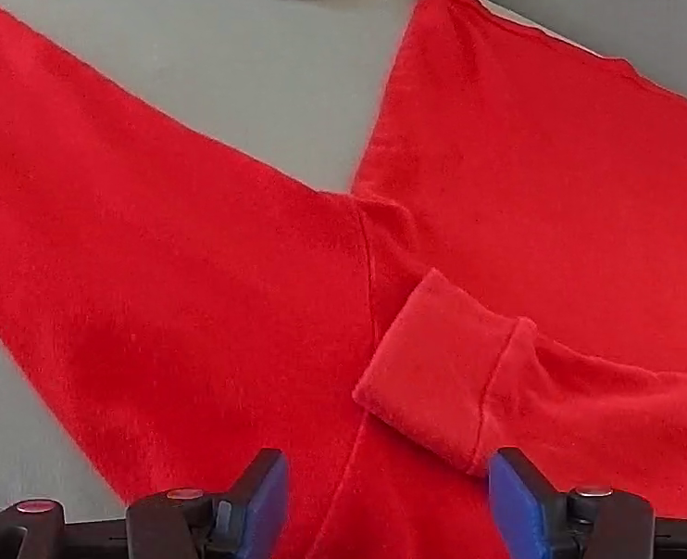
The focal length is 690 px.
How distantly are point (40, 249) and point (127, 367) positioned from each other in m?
0.055

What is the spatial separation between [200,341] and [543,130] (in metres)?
0.310

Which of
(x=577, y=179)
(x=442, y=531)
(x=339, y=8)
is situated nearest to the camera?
(x=442, y=531)

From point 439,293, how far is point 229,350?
0.084 meters

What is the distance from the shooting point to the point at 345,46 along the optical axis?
43.6 centimetres

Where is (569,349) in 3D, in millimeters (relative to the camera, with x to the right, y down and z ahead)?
(89, 28, 260)

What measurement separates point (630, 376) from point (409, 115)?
200 mm

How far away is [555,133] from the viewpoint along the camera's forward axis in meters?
0.434

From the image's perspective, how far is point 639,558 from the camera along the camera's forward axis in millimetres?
77

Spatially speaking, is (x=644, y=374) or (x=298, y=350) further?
(x=644, y=374)

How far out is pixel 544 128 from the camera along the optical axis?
1.428 feet

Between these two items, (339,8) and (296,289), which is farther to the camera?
(339,8)

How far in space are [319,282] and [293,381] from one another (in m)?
0.046

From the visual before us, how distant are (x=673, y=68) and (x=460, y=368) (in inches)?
20.14

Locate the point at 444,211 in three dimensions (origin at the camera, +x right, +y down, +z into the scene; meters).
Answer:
(0.049, -0.033, 0.331)

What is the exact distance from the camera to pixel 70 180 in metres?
0.243

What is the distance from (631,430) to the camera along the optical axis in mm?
247

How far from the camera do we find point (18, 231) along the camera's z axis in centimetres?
21.5

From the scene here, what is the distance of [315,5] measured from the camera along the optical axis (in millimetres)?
474

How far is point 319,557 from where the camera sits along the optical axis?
0.569ft

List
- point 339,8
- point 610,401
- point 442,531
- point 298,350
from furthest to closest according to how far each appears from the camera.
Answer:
point 339,8 > point 610,401 > point 298,350 > point 442,531

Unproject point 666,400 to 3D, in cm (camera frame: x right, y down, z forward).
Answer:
(13.7, 5.2, 26.7)

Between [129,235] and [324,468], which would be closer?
[324,468]
